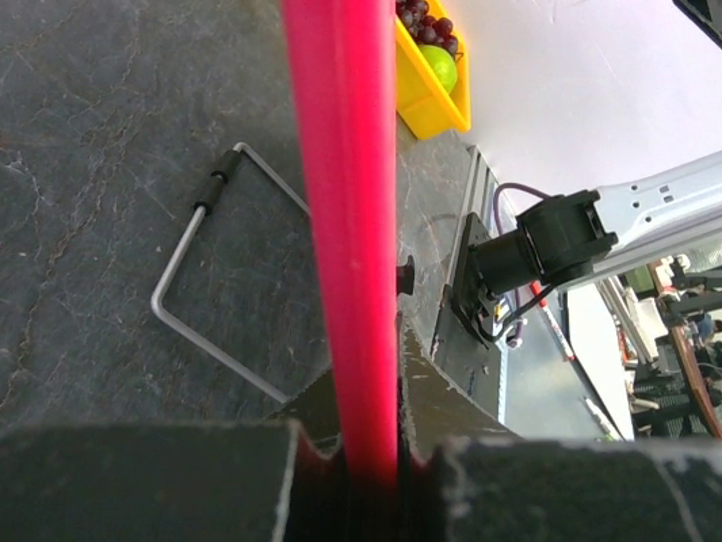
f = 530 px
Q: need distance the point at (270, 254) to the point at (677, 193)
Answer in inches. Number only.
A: 15.7
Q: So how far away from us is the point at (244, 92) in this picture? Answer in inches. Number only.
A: 14.8
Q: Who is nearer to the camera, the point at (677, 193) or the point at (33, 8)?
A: point at (33, 8)
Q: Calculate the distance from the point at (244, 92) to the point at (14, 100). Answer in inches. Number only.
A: 6.5
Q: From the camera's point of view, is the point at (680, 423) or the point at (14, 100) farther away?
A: point at (680, 423)
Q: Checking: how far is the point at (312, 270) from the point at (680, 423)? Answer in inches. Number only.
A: 156.4
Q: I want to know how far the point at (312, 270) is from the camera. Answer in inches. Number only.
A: 14.3
